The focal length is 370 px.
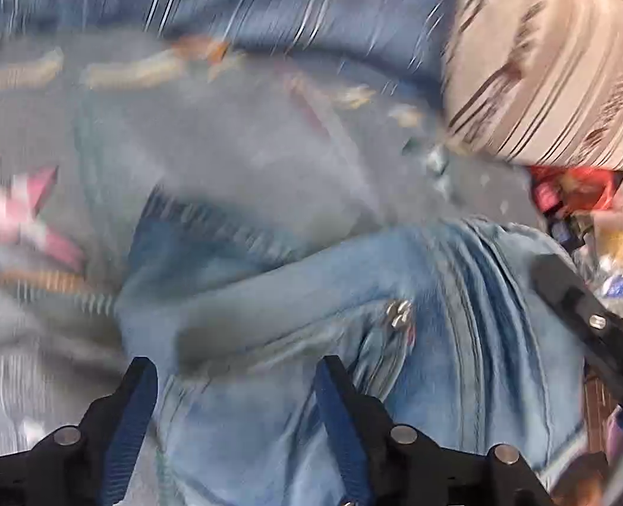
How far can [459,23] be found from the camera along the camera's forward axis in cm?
34.1

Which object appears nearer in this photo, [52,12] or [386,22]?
[52,12]

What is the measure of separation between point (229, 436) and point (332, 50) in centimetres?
43.0

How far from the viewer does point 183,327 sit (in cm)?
14.4

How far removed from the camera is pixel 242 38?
0.360 metres

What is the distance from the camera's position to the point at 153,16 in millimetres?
300

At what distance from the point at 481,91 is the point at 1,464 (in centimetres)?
48.4

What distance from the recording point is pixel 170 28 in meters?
0.321

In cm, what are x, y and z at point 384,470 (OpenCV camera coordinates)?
(1.8, 4.7, 7.0)

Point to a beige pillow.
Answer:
(565,77)

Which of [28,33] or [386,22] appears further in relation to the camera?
[386,22]

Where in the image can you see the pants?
[463,332]

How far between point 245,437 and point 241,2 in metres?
0.401

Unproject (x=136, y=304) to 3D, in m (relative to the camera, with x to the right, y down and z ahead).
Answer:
(-0.076, 0.022, 0.145)

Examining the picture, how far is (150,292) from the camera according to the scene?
5.84 inches

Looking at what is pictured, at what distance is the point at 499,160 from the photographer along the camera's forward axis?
47.9cm

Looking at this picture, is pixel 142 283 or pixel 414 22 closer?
pixel 142 283

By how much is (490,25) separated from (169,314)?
0.413m

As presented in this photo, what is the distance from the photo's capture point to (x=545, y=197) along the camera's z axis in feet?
1.770
